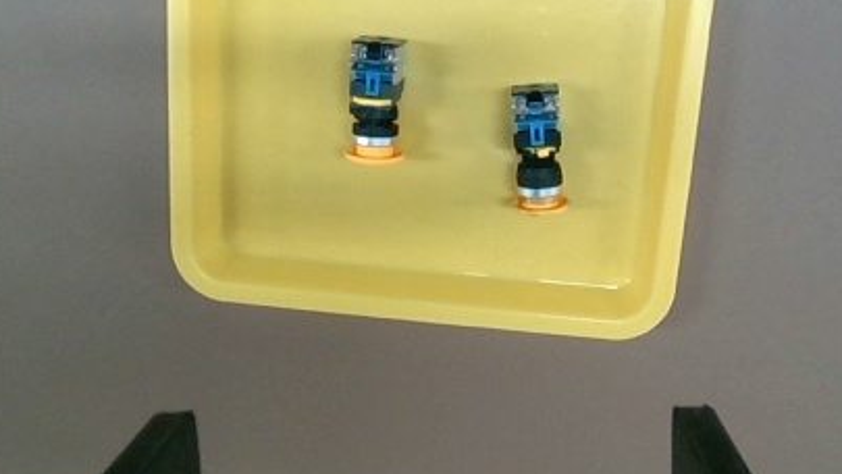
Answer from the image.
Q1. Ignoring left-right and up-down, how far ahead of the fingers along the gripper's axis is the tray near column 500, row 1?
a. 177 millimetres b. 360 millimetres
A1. b

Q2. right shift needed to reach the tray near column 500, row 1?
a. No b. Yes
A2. b

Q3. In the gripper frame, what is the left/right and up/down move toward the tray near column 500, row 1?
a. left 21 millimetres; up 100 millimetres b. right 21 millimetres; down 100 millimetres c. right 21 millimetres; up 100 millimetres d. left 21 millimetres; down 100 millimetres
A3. c

